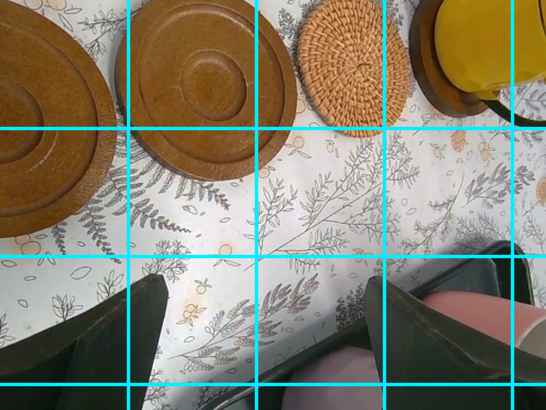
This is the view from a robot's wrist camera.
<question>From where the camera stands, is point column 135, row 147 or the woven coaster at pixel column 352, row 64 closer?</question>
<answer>Point column 135, row 147, by the look of it.</answer>
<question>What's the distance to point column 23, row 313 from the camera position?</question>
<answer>I'd estimate 21.1 centimeters.</answer>
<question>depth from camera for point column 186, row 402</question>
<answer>Roughly 25.2 centimeters from the viewpoint.</answer>
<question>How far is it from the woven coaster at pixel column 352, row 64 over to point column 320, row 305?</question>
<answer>Roughly 17.1 centimeters.</answer>
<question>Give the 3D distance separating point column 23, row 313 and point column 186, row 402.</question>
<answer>Roughly 10.6 centimeters.</answer>
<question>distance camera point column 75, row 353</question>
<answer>That's 8.1 centimeters.</answer>
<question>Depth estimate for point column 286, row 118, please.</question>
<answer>About 27.3 centimeters from the camera.</answer>
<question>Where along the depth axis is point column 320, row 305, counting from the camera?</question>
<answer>Looks like 30.0 centimeters.</answer>
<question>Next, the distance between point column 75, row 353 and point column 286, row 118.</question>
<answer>Roughly 21.4 centimeters.</answer>
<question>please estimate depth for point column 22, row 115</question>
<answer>About 20.6 centimeters.</answer>
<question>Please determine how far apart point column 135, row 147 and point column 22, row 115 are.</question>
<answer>Somewhere around 5.6 centimeters.</answer>
